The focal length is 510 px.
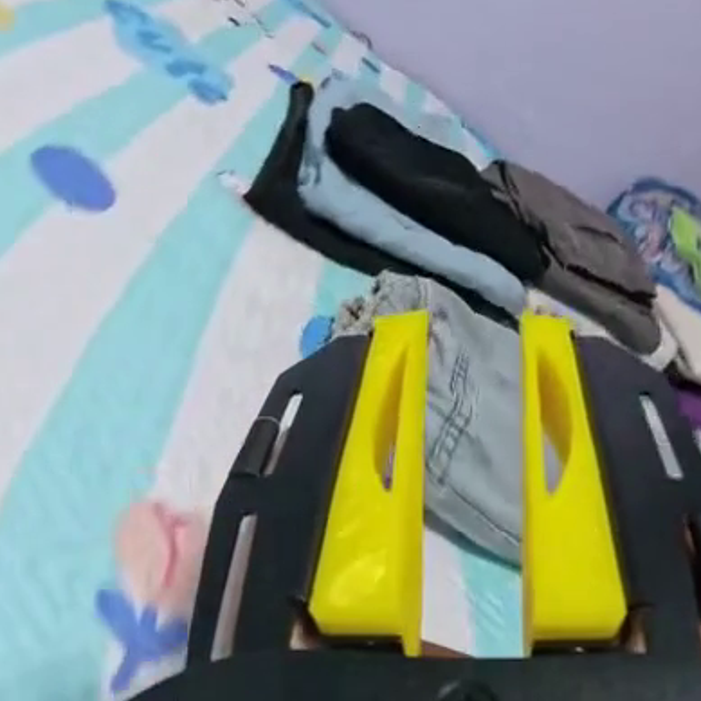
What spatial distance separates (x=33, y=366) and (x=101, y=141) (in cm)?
27.9

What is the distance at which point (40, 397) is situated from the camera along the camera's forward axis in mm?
278

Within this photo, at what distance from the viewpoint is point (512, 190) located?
949mm

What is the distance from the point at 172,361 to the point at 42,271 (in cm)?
11.5

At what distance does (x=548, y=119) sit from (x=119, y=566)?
1.93 metres

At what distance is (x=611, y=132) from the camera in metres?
1.67

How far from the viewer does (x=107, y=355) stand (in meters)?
0.33

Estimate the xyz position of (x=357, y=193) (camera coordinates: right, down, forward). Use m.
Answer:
(0.004, -0.186, 0.589)

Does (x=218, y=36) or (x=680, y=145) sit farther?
(x=680, y=145)

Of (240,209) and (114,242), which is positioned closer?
(114,242)

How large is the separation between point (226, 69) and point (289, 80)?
0.522 feet

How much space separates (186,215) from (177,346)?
16.7 cm

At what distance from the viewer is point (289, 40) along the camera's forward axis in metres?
1.07

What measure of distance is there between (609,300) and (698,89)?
4.939ft

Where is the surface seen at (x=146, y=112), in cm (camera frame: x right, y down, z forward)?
(-25.0, -26.7, 54.1)

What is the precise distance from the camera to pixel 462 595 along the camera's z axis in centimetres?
36.7

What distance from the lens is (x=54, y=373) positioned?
0.29m

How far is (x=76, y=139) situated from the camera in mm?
437

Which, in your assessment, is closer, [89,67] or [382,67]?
[89,67]

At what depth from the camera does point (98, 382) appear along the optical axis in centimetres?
31.1

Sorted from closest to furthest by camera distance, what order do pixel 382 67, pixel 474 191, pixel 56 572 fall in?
pixel 56 572, pixel 474 191, pixel 382 67

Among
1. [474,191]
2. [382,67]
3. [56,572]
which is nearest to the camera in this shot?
[56,572]

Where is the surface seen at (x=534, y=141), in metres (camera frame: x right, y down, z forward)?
(0.677, -0.804, 1.734)
